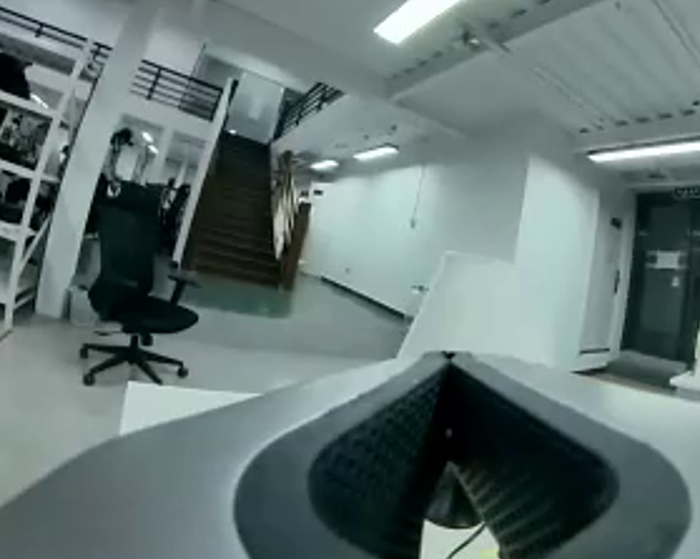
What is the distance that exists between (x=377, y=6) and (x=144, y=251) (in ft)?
7.937

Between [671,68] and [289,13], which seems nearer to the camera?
[671,68]

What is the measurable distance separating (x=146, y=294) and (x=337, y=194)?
449.1 cm

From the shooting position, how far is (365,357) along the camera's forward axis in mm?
4096

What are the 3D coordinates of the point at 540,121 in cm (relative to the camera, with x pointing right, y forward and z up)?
(195.8, 333.0, 159.0)

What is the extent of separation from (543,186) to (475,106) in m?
1.157

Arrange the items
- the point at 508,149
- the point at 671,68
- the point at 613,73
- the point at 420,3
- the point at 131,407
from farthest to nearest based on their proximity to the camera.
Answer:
1. the point at 508,149
2. the point at 613,73
3. the point at 671,68
4. the point at 420,3
5. the point at 131,407

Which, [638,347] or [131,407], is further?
[638,347]

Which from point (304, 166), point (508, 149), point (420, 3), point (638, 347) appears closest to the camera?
point (420, 3)

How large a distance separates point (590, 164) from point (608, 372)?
275.5cm

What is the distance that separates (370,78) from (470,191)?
1696mm

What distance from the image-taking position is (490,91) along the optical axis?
10.445 ft

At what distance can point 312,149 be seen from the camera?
564.4cm

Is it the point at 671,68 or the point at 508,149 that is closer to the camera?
the point at 671,68

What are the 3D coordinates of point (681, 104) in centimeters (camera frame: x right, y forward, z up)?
(291.9, 227.8, 142.0)

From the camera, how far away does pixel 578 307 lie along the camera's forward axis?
396.7 centimetres

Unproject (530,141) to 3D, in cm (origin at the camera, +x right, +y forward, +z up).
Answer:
(181.0, 333.5, 135.0)

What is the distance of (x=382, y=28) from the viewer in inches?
79.05

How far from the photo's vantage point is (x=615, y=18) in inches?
64.93

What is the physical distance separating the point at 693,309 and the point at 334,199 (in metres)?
5.751

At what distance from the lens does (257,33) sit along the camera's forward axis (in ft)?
9.890

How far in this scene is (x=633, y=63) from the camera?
2.031 m

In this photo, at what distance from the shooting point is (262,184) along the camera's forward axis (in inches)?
216.10
